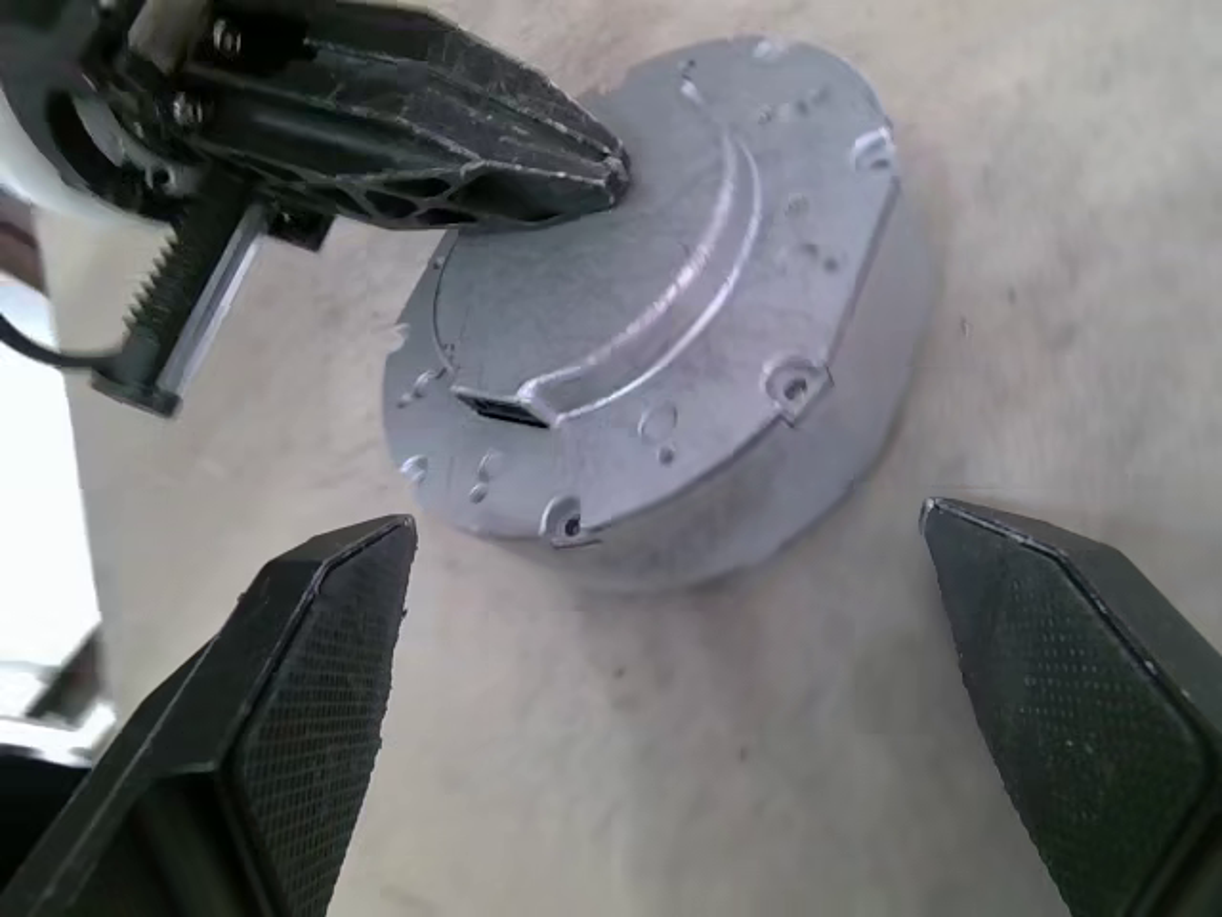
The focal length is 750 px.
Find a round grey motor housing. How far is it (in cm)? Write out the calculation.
Position in the image: (638, 390)
Edges: (477, 534), (889, 122)
Apparent size = √((889 − 477)² + (534 − 122)²) = 583 px
Real size ≈ 7.9 cm
Depth = focal length × real size ÷ apparent size = 750 × 7.9 ÷ 583 = 10.2 cm
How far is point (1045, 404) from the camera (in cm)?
10.5
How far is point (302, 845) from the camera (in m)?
0.064
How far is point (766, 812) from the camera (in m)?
0.105
